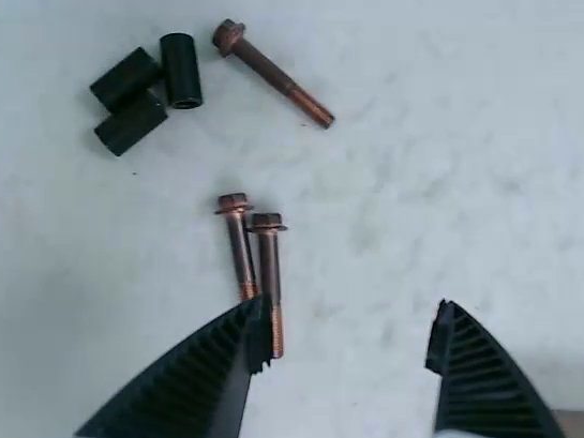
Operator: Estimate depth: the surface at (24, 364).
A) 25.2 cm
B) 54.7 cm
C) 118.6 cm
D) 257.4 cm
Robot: A)
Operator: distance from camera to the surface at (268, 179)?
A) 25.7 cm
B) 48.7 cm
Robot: A)
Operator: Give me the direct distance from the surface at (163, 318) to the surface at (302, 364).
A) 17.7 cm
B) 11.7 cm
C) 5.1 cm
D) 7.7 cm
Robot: D)
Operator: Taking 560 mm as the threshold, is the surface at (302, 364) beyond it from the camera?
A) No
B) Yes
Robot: A)
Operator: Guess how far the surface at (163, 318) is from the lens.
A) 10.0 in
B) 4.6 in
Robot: A)
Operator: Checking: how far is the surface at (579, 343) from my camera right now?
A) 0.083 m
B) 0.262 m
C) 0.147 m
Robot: B)
